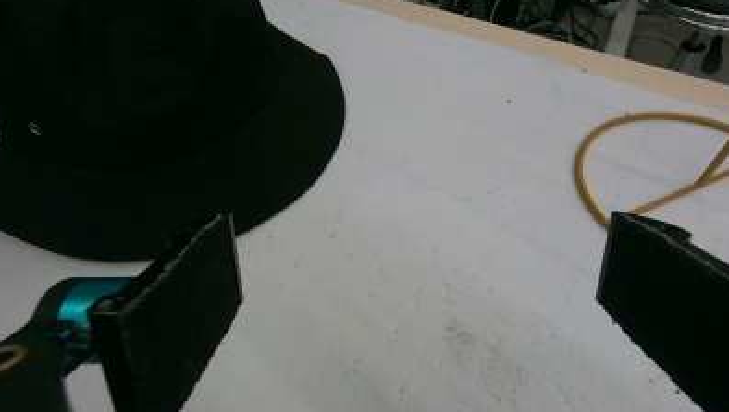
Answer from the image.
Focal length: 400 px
Question: Assess if the spot at (413, 298) is at a larger distance from the camera than the spot at (13, 263). Yes or no?
Answer: no

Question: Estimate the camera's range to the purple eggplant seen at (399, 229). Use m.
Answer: This image doesn't seem to have a purple eggplant in it.

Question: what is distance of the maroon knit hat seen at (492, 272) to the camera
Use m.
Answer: This photo doesn't show any maroon knit hat.

